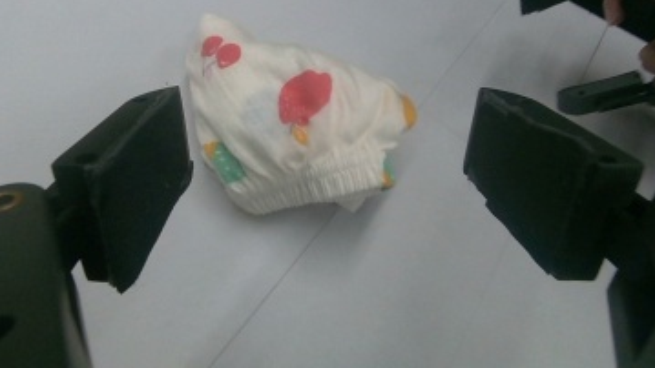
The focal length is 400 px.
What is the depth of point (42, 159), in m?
0.212
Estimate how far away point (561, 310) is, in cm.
22.6
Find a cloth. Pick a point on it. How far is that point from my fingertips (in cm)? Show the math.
Where the fingertips would meet: pixel (316, 132), depth ≈ 10.8 cm
Cloth: pixel (303, 121), depth ≈ 19.5 cm
Ahead = object depth − fingertip depth = 19.5 − 10.8 = 8.7 cm
Right of the fingertips ≈ -0.3 cm
Down from the fingertips ≈ -0.9 cm
Distance = √(ahead² + right² + down²) = √(8.7² + (-0.3)² + (-0.9)²) = 8.8 cm
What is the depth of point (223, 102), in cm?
20.8
